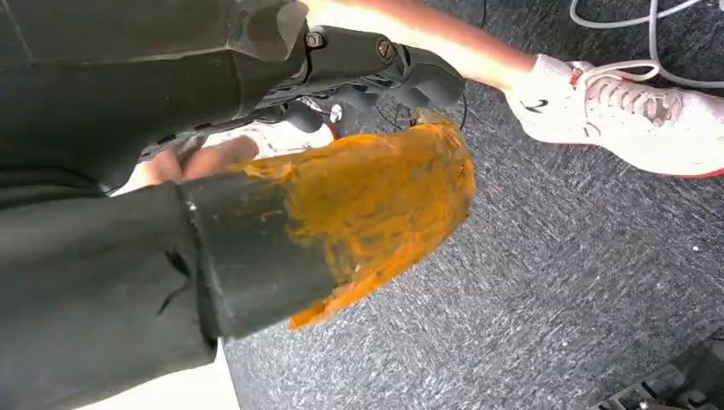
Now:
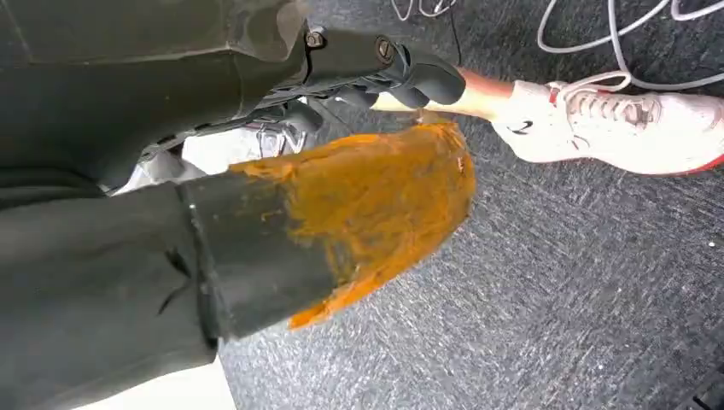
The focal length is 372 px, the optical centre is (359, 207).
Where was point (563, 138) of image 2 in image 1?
[576, 123]
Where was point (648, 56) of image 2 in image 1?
[682, 46]
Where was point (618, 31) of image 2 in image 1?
[658, 12]
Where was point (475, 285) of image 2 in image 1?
[460, 252]
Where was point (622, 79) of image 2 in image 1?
[650, 69]
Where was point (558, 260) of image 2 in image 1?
[545, 241]
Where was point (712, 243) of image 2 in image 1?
[696, 248]
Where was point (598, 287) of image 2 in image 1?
[578, 272]
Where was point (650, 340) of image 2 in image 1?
[615, 327]
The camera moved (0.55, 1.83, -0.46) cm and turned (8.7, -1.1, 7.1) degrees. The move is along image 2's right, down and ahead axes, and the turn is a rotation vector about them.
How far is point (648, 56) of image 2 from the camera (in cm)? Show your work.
Same point in image 1: (682, 46)
Lens distortion: small
Without the rotation = (682, 46) rotated by (-8.7, 1.1, -7.1) degrees = (657, 71)
Disparity in y = 71 - 56 = 15 px
Pixels from centre = 71 - 207 = -136 px
Depth = (focal length * move down - pixels from centre * move ahead) / disparity = (372 * 1.83 - (-136) * (-0.46)) / 15 = (680.76 - 62.56) / 15 = 618.2 / 15 = 41.2 cm
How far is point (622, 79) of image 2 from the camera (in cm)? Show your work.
Same point in image 1: (650, 69)
Lens distortion: small
Without the rotation = (650, 69) rotated by (-8.7, 1.1, -7.1) degrees = (631, 95)
Disparity in y = 95 - 79 = 16 px
Pixels from centre = 95 - 207 = -112 px
Depth = (focal length * move down - pixels from centre * move ahead) / disparity = (372 * 1.83 - (-112) * (-0.46)) / 16 = (680.76 - 51.52) / 16 = 629.24 / 16 = 39.3 cm
